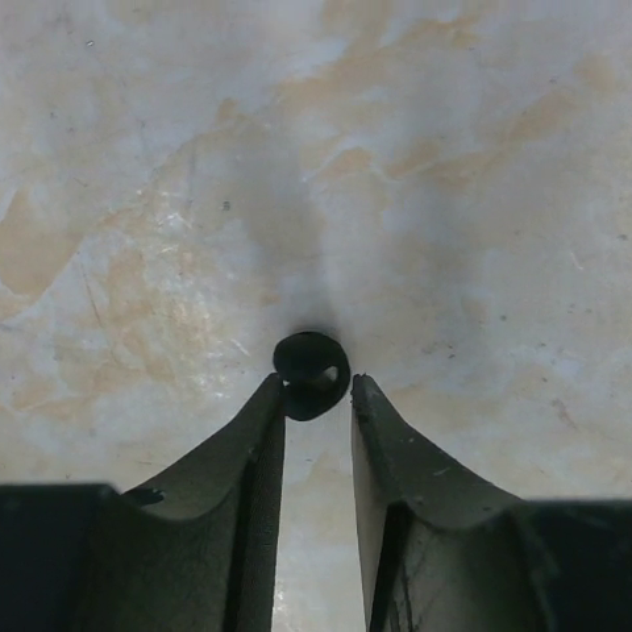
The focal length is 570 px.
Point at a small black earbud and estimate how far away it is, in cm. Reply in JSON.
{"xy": [311, 374], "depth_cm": 16.2}
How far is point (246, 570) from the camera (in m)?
0.071
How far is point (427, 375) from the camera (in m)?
0.169
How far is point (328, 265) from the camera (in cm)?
16.4
